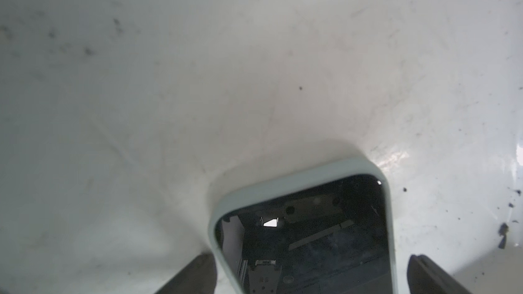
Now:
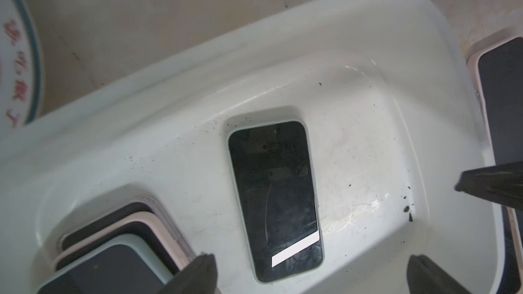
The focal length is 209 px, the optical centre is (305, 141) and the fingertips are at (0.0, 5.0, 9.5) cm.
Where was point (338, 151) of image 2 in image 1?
[385, 120]
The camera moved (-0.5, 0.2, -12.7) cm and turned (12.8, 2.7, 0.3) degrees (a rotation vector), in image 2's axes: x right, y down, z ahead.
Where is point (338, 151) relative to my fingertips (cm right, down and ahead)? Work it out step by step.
Same point in image 1: (385, 120)
Lens distortion: small
Corrected for the turn = (385, 120) rotated by (-12.8, -2.7, -0.3) degrees = (374, 166)
Disparity in x = 374 - 338 = 36 px
Pixels from centre = 374 - 305 = 69 px
Depth = (focal length · move right - pixels from centre · move ahead) / disparity = (209 · (-0.5) - 69 · (-12.7)) / 36 = (-104.5 - (-876.3)) / 36 = 771.8 / 36 = 21.4 cm
Right of the camera = (x - centre x) · depth / focal length = (338 - 305) · 21.4 / 209 = 3.4 cm
Down from the camera = (y - centre y) · depth / focal length = (151 - 141) · 21.4 / 209 = 1.0 cm
Offset = (right, down, depth) - fingertips = (3.4, 1.0, 21.4) - (0.0, 5.0, 9.5) = (3.4, -4.0, 11.9) cm
Between the fingers? no
